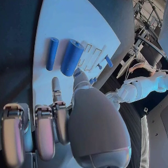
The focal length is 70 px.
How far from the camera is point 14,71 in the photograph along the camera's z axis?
0.287ft

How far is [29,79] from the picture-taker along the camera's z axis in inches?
4.81

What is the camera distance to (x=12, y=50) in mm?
69

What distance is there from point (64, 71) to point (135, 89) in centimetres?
39.2

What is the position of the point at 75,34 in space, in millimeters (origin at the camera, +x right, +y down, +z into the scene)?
(-15, -80, 137)

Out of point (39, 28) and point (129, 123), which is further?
point (129, 123)

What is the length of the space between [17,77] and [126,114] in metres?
2.177

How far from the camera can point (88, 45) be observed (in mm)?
173

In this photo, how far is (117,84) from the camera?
2.260 metres

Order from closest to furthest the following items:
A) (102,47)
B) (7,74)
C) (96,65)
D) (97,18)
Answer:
(7,74) → (97,18) → (102,47) → (96,65)

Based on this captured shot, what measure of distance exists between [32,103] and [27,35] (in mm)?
150

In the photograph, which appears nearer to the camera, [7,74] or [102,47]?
[7,74]

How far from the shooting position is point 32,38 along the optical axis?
8.5 centimetres

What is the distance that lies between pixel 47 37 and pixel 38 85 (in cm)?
9.2

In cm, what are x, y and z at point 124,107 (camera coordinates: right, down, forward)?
(113.6, 47.9, 186.7)

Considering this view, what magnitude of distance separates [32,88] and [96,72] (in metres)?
0.282

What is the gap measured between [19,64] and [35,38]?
0.145ft

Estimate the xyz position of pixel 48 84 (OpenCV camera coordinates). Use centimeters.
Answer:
(-8.9, 0.0, 17.0)

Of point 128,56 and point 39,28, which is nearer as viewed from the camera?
point 39,28

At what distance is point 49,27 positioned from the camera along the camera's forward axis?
0.092m

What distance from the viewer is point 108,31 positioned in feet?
0.680

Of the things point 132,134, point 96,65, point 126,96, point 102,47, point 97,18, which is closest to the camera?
point 97,18

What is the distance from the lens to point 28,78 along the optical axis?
0.118 m
